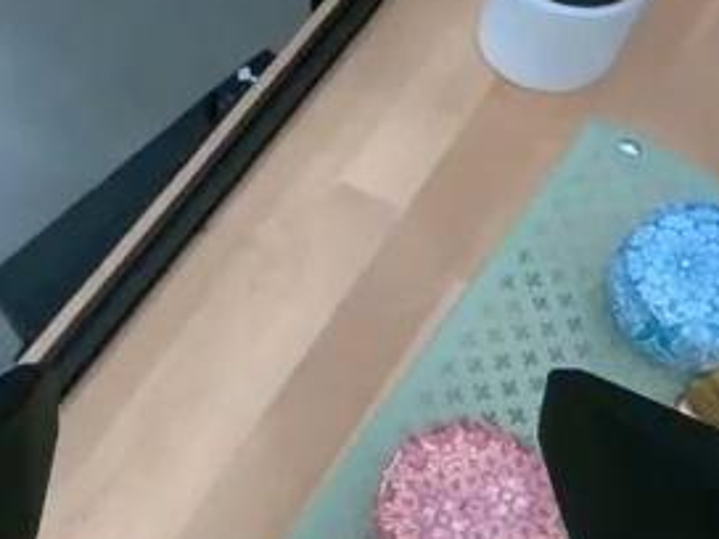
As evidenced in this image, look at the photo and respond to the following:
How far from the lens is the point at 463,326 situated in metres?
0.381

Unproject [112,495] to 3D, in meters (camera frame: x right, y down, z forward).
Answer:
(-0.137, 0.125, 0.459)

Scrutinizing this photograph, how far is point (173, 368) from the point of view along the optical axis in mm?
496

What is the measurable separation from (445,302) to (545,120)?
0.159m

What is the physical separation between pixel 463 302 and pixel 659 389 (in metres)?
0.085

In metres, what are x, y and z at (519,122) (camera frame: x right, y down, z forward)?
(0.105, -0.100, 0.603)

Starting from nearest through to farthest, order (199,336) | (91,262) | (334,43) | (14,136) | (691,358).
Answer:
1. (691,358)
2. (199,336)
3. (334,43)
4. (91,262)
5. (14,136)

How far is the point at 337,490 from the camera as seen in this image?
1.130 feet

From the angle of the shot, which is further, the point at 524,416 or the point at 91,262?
the point at 91,262

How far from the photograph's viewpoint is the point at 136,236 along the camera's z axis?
0.522 metres

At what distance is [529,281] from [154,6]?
61.44 inches

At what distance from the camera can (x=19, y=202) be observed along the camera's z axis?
59.73 inches

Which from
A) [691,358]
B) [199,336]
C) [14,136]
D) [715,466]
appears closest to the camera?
[715,466]

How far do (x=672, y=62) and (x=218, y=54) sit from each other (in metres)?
1.225

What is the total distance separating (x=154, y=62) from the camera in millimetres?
1693

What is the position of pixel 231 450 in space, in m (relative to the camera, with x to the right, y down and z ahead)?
(-0.073, 0.102, 0.478)

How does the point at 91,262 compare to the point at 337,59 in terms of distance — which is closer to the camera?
the point at 337,59

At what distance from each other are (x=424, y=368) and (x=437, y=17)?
35.2cm

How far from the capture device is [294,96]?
58.2 centimetres

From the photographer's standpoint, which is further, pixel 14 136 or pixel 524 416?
pixel 14 136

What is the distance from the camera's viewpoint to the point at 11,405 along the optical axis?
8.6 centimetres

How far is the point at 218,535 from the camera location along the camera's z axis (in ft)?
1.498

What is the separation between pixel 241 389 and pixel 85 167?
3.909ft
